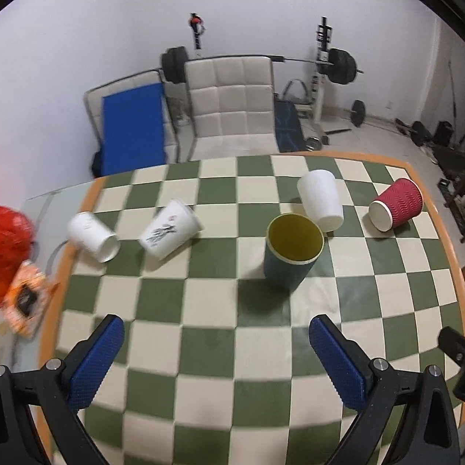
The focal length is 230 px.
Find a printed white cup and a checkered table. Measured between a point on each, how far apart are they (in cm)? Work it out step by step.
Printed white cup: pixel (169, 232), depth ≈ 34.0 cm
Checkered table: pixel (206, 368), depth ≈ 28.6 cm
Offset across the image ≈ 20.0 cm
Depth offset = 34.0 - 28.6 = 5.4 cm
Straight-line distance = √(offset across the image² + depth offset²) = √(20.0² + 5.4²) = 20.7 cm
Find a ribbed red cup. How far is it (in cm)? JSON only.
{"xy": [395, 207], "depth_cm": 30.5}
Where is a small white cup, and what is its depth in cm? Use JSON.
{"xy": [92, 236], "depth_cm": 35.3}
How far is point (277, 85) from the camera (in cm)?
163.5
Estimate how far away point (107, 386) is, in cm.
27.9
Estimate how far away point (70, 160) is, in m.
0.789
